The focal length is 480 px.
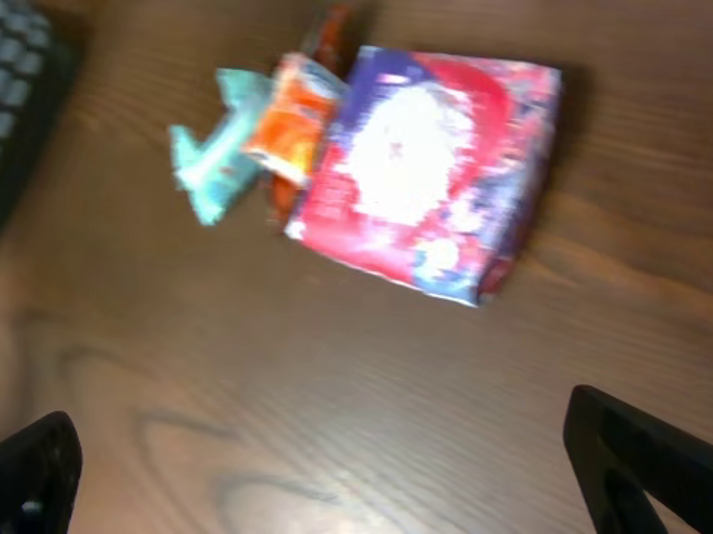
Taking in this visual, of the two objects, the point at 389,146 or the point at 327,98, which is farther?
the point at 327,98

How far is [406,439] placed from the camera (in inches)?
11.77

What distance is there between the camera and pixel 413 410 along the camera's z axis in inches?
11.86

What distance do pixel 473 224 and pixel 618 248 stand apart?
0.090 m

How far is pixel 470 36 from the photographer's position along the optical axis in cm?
33.8

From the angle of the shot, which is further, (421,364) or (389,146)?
(421,364)

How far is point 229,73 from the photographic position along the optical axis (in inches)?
13.88

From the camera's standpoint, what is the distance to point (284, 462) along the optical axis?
0.324 metres

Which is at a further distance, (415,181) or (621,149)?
(621,149)

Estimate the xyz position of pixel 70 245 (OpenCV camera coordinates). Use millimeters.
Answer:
(-285, -21, 452)

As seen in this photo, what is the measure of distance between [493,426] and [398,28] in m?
0.282

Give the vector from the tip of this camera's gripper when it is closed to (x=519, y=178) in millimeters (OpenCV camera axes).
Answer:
(91, -79, 156)

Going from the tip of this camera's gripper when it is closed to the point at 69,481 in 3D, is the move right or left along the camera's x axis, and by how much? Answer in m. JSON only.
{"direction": "left", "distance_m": 0.046}

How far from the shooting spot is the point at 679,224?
271 millimetres

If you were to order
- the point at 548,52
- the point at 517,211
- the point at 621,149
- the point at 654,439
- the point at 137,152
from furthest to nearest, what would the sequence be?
the point at 137,152
the point at 548,52
the point at 621,149
the point at 517,211
the point at 654,439

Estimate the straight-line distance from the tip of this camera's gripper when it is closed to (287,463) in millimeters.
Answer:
252

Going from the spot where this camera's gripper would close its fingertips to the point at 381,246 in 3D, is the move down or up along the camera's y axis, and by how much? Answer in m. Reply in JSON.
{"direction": "up", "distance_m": 0.046}

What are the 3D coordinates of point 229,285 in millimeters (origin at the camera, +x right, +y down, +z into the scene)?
(-100, 15, 371)

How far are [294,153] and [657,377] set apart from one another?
0.758ft

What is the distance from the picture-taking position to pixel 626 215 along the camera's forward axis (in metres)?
0.281

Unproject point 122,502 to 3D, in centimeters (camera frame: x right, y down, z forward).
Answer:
(-18.8, 18.9, 36.8)

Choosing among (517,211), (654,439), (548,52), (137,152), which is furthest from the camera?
(137,152)

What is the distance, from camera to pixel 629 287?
274 millimetres

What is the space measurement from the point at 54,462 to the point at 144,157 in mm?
406

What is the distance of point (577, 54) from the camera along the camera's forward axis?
0.309 m

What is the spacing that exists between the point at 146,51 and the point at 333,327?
35.2 centimetres

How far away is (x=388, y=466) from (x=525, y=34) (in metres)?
0.289
